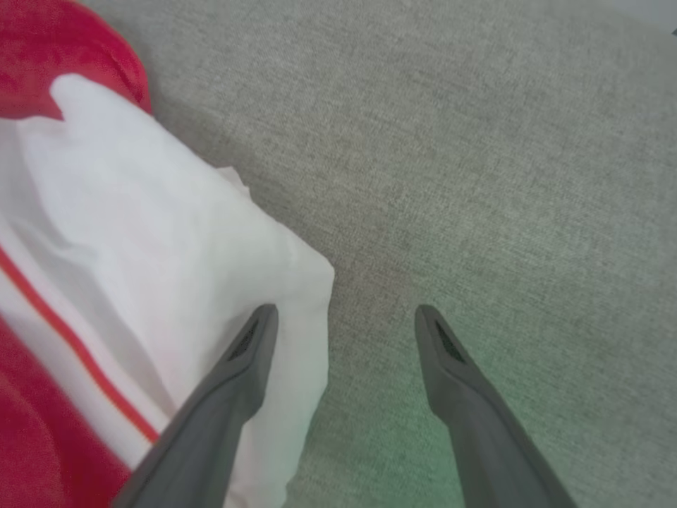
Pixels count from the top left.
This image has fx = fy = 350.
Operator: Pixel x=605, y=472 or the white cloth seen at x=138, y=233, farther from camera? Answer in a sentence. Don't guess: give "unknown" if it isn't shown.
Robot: Pixel x=605, y=472, it's more distant.
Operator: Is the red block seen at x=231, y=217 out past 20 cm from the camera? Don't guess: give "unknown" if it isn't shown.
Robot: unknown
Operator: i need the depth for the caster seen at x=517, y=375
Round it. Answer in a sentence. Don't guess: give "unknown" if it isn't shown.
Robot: unknown
